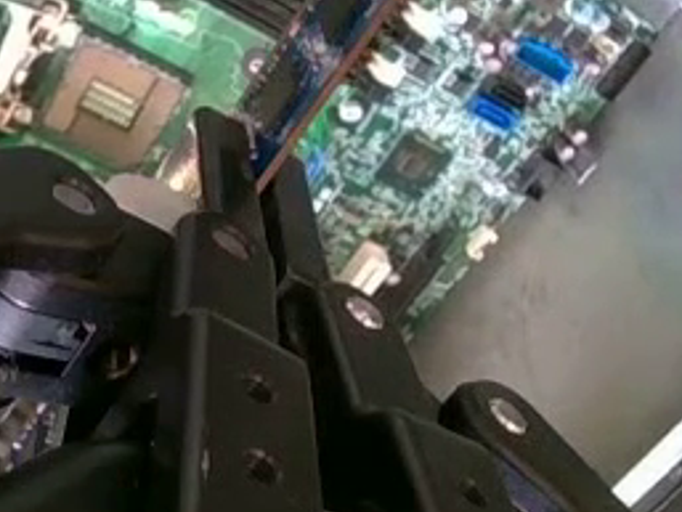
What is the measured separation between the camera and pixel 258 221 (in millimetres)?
143

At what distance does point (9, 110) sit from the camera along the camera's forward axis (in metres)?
0.353

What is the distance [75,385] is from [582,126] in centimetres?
30.4

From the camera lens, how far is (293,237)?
0.145 metres

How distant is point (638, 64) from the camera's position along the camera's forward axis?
1.261 feet

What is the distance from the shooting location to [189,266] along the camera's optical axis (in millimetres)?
117

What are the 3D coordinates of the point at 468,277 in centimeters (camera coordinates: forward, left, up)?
(42.9, -5.0, -0.8)

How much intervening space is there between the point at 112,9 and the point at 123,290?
0.253m

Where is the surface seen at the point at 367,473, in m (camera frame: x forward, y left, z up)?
(0.101, -0.002, -0.020)

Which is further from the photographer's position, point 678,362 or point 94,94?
point 94,94

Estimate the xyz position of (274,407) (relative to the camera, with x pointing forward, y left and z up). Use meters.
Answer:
(0.093, 0.006, -0.013)

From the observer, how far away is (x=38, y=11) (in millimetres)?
335

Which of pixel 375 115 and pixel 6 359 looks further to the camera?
pixel 375 115

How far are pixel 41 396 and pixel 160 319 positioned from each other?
17mm

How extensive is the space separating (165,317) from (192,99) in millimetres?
269

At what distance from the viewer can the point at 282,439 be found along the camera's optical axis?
89 millimetres

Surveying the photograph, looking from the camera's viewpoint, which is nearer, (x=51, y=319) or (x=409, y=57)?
(x=51, y=319)

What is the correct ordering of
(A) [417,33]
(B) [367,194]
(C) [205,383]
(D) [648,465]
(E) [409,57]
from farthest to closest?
(B) [367,194]
(E) [409,57]
(A) [417,33]
(D) [648,465]
(C) [205,383]

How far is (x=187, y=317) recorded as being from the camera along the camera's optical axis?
10.3 centimetres

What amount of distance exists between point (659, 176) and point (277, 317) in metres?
0.257

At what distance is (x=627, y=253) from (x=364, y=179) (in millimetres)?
97

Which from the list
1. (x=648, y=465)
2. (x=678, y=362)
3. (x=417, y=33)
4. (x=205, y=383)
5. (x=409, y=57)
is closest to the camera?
(x=205, y=383)

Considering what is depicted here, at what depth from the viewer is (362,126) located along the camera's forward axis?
383mm
